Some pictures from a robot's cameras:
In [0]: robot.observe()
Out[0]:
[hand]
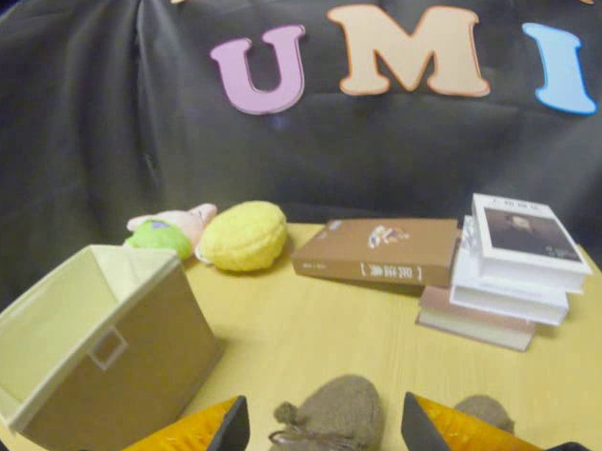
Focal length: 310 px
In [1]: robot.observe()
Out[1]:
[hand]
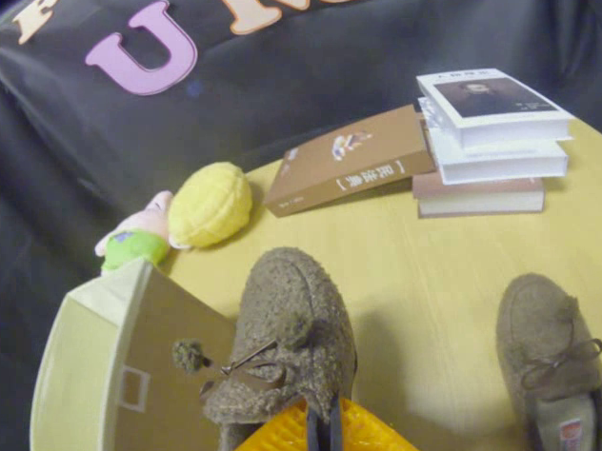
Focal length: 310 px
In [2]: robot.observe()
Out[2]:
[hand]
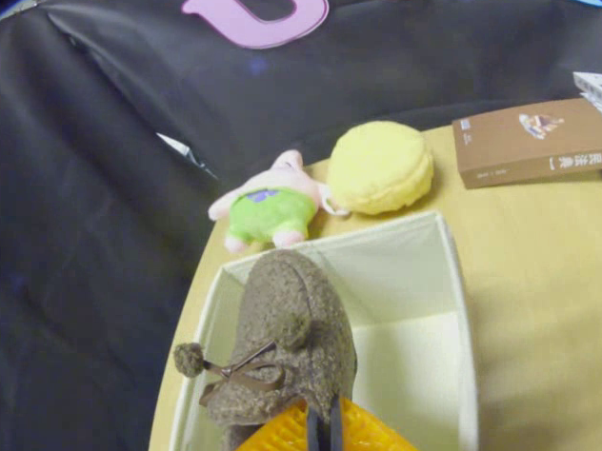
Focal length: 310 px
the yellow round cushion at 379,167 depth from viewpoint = 15.5 inches.
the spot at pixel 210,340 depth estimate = 9.0 inches.
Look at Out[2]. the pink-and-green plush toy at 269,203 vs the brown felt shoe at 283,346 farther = The pink-and-green plush toy.
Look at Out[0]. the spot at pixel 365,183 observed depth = 31.9 inches.
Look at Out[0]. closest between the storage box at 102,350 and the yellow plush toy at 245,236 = The storage box.
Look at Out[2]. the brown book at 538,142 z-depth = 12.9 inches.
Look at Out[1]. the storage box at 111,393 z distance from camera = 6.7 inches.
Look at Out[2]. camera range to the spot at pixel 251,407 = 4.3 inches.
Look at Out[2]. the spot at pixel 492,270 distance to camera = 12.1 inches.
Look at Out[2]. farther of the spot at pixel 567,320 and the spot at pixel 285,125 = The spot at pixel 285,125.
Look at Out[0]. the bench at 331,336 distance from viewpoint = 14.9 inches.
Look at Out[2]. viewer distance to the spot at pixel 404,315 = 11.2 inches.
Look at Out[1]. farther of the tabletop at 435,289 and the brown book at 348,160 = The brown book.
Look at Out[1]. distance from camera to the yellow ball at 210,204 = 19.1 inches.
